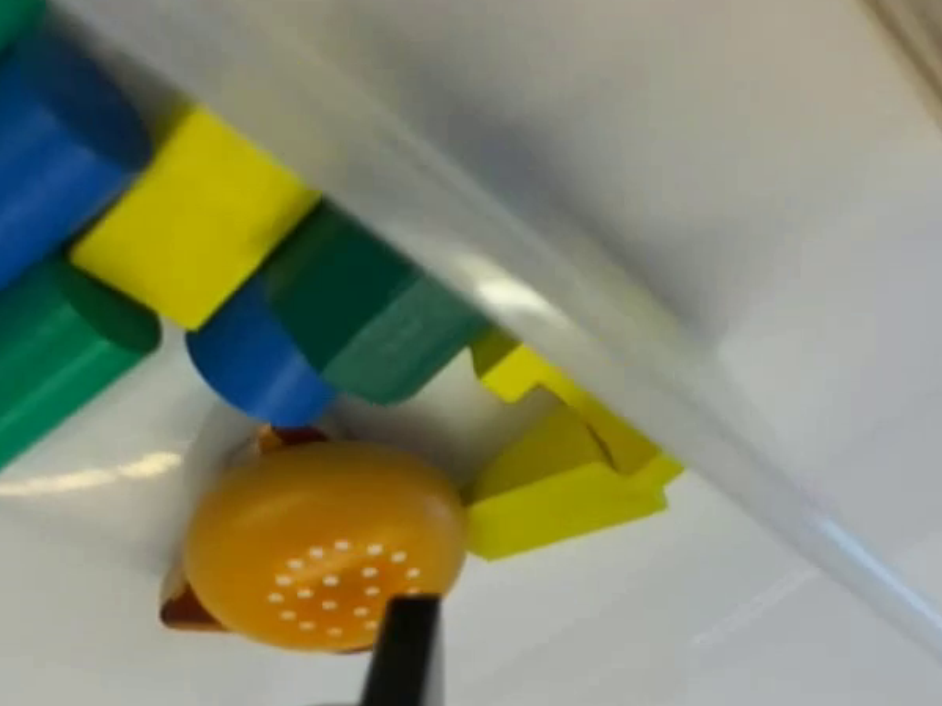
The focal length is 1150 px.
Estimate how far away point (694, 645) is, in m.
0.393
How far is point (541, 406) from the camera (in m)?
0.291
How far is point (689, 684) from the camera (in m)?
0.410
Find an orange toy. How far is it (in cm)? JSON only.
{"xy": [327, 544], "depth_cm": 26.0}
